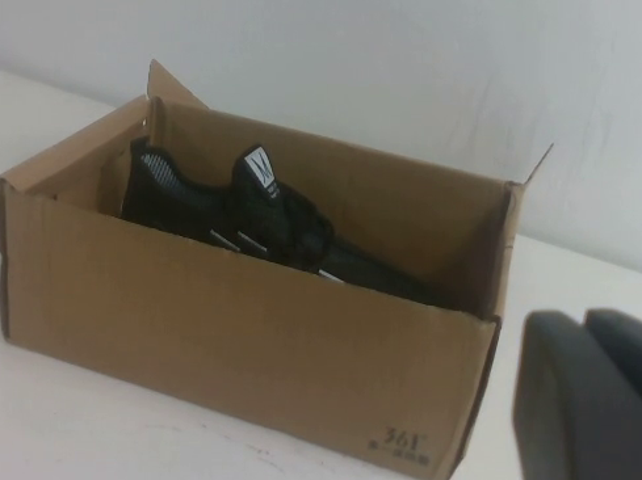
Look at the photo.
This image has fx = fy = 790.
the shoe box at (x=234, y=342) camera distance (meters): 0.486
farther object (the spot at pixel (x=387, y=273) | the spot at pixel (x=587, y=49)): spot at pixel (x=587, y=49)
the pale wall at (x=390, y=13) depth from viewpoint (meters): 0.798
